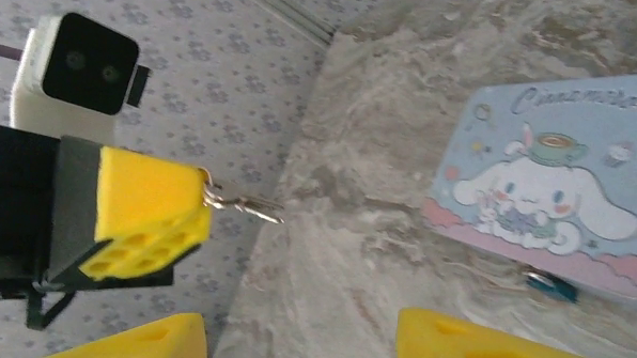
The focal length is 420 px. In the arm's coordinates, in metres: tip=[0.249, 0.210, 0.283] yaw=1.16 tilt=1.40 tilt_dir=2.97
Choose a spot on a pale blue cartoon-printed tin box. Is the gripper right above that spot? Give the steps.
Pale blue cartoon-printed tin box: at (535, 182)
Spot straight below the gripper: below the picture
Offset right in the picture ~ 0.013 m
Offset up in the picture ~ 0.153 m
Picture right, in the arm's axes = (cos(yaw), sin(yaw)) = (cos(1.16), sin(1.16)) = (0.399, 0.917)
Picture up, in the arm's axes = (-sin(yaw), cos(yaw)) = (-0.917, 0.399)
Move = offset right * picture right + offset up * picture up = 0.013 * (0.399, 0.917) + 0.153 * (-0.917, 0.399) = (-0.135, 0.073) m
Goal = tip + move = (0.249, 0.210) + (-0.135, 0.073) = (0.114, 0.283) m
Distance to move = sqrt((-0.135)**2 + 0.073**2) = 0.153 m
Lined up (within 0.02 m)? 0.153 >= 0.02, so no
